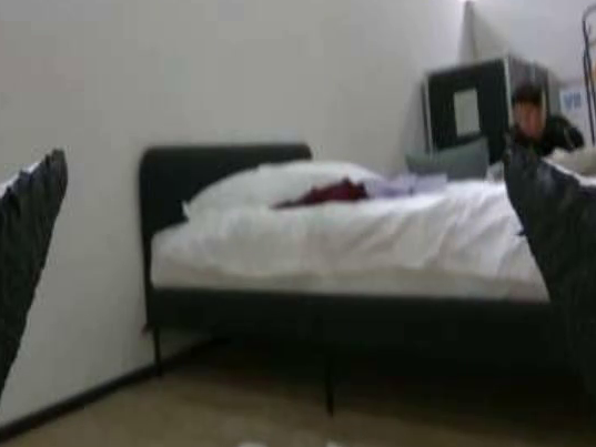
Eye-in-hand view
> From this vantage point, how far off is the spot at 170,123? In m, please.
2.59
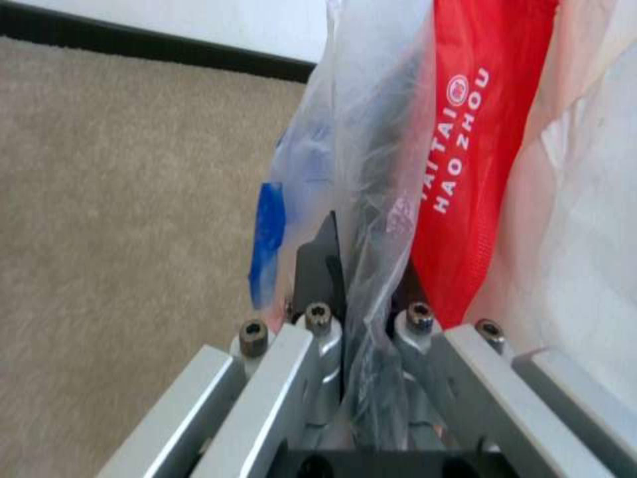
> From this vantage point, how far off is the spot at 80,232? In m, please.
0.50
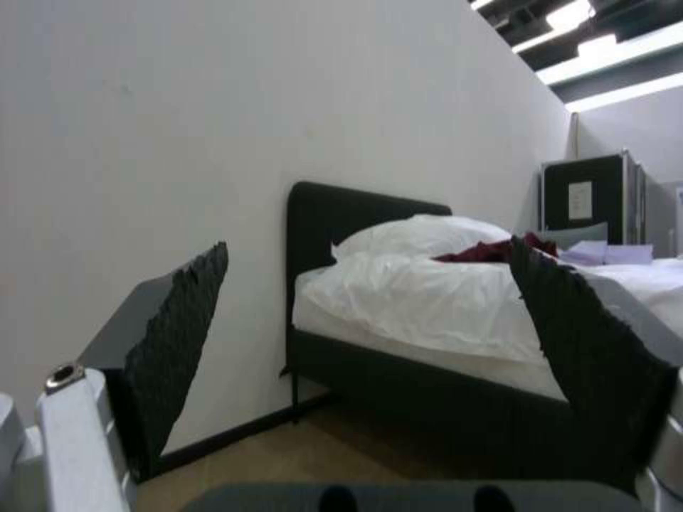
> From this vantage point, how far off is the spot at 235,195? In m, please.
1.35
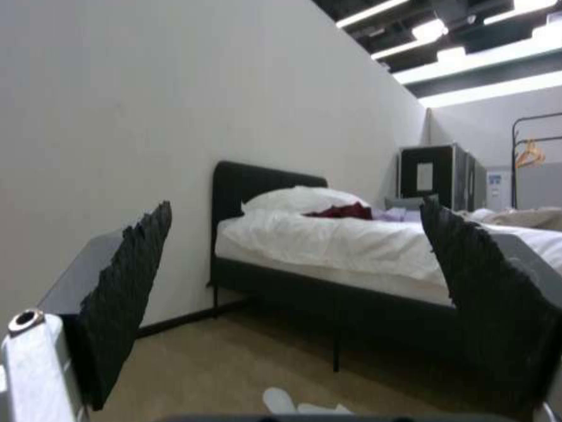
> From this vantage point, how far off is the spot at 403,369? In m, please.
1.47
